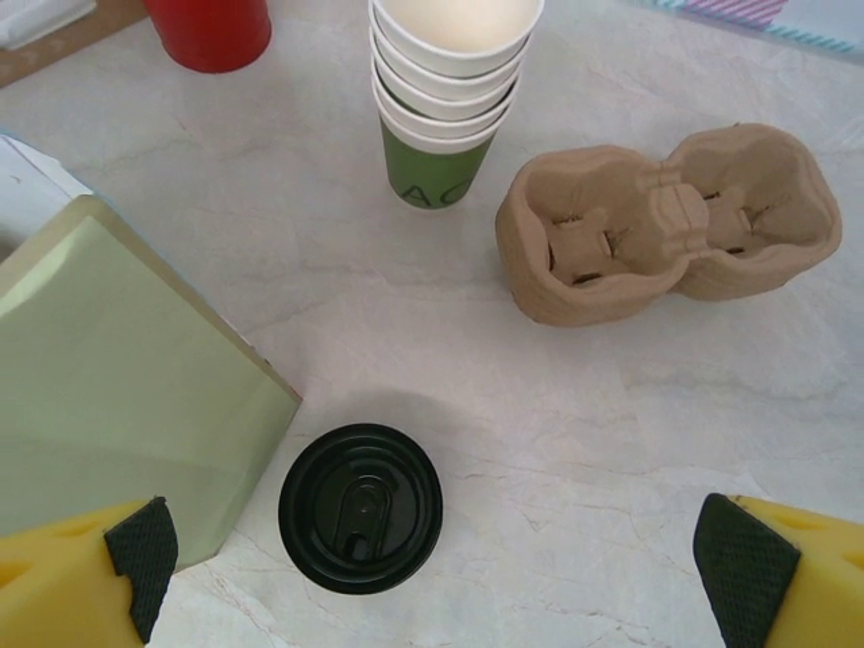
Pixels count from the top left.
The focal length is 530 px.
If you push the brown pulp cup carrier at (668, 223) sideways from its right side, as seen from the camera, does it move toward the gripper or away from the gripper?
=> toward the gripper
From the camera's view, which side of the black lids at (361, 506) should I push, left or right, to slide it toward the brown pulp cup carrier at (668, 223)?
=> left
